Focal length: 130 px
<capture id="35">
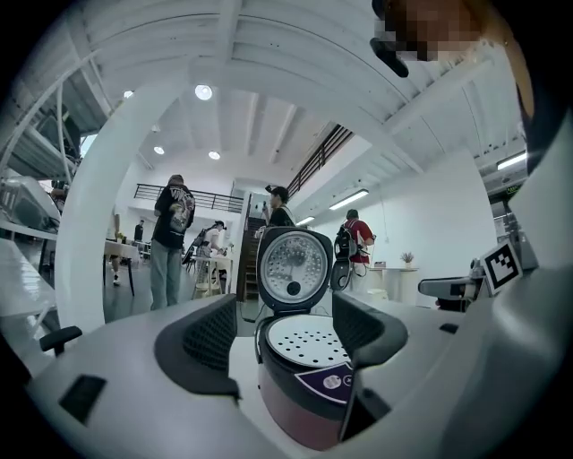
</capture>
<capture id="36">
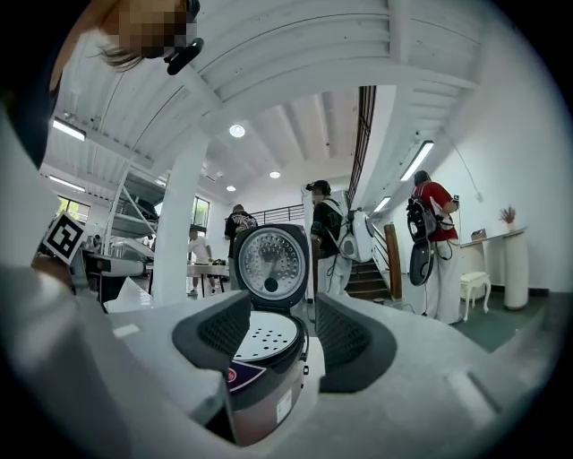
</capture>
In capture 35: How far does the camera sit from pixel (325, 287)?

around 0.44 m

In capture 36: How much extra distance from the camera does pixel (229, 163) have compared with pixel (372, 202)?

around 1.65 m

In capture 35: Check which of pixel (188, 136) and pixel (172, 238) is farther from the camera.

pixel (188, 136)

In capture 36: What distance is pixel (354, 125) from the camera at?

around 3.84 m

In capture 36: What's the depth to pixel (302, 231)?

around 0.38 m

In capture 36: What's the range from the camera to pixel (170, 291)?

around 0.90 m

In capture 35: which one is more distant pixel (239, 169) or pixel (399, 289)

pixel (239, 169)

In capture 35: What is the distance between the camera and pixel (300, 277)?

around 0.43 m

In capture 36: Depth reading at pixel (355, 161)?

around 3.52 m

